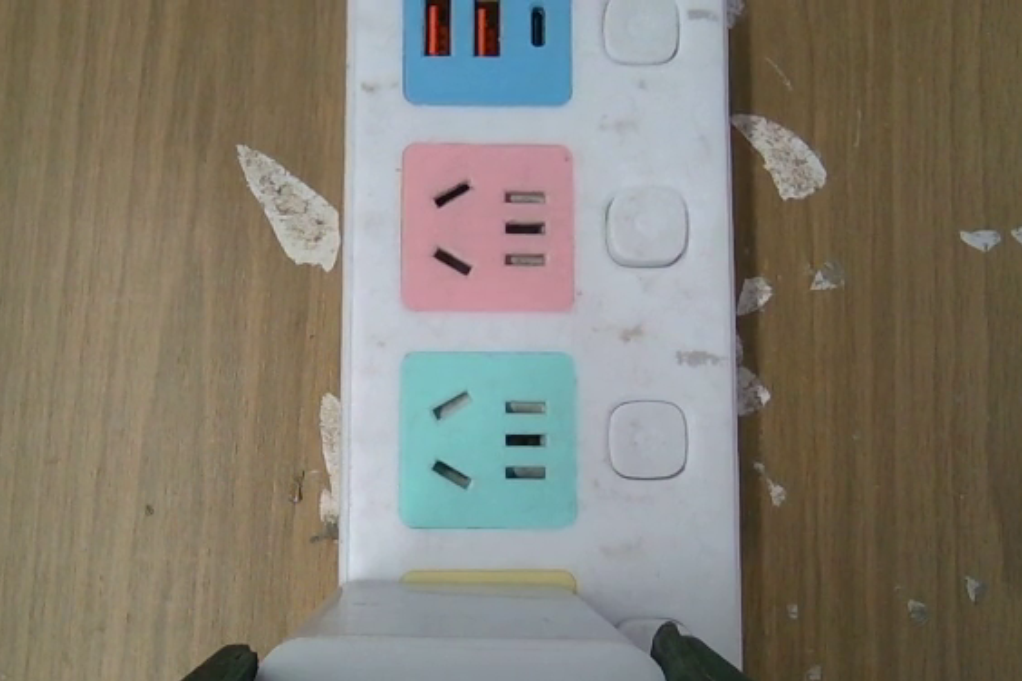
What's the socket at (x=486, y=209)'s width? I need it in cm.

about 3.3 cm

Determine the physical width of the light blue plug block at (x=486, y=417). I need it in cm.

about 3.3 cm

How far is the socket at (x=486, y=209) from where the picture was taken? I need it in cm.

about 13.9 cm

